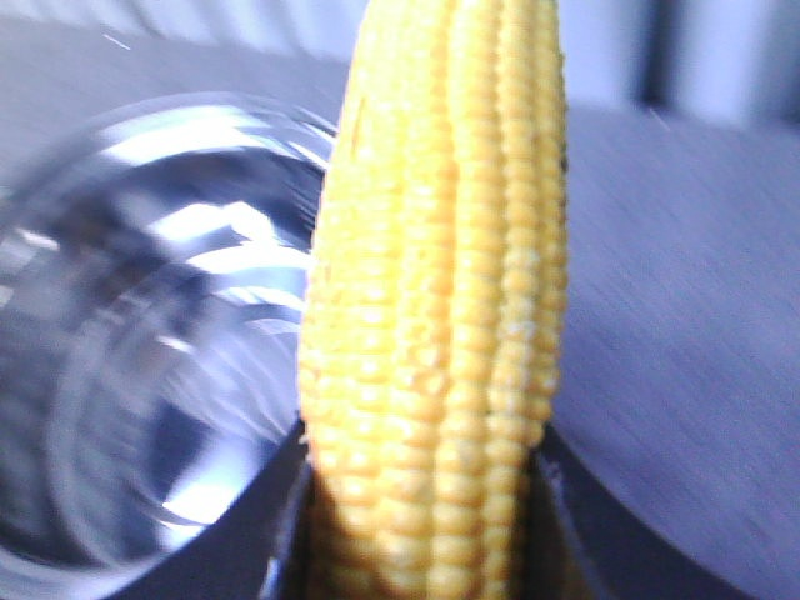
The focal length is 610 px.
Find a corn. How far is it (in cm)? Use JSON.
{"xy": [431, 325], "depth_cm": 8.4}
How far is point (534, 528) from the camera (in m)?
0.087
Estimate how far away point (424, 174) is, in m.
0.089
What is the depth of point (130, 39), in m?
0.649
